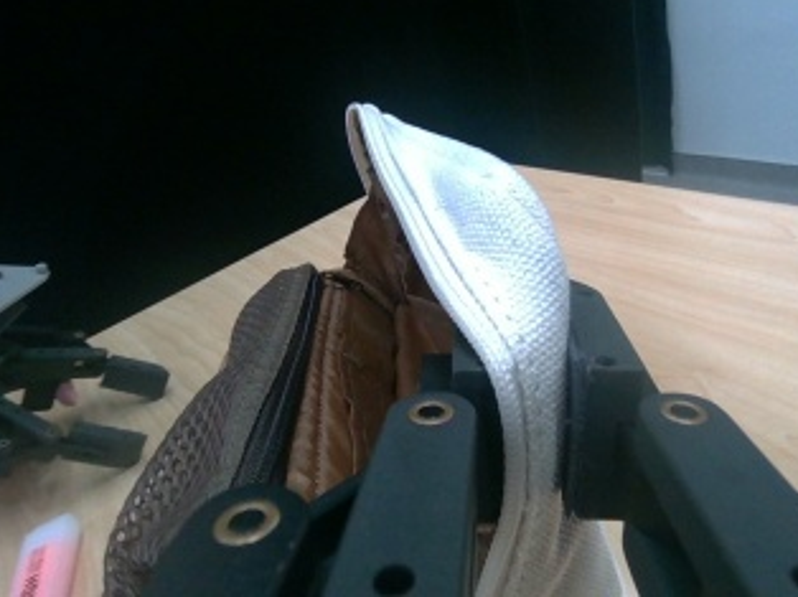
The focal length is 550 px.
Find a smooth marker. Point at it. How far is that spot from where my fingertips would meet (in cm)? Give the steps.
Where the fingertips would meet: pixel (520, 323), depth ≈ 11.2 cm
Smooth marker: pixel (49, 547), depth ≈ 28.4 cm
Forward = object depth − fingertip depth = 28.4 − 11.2 = 17.2 cm
Right of the fingertips ≈ -23.0 cm
Down from the fingertips ≈ 12.6 cm
Distance = √(forward² + right² + down²) = √(17.2² + (-23.0)² + 12.6²) = 31.4 cm
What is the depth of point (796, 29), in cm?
145.5
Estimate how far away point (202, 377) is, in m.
0.408
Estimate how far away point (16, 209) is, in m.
0.612
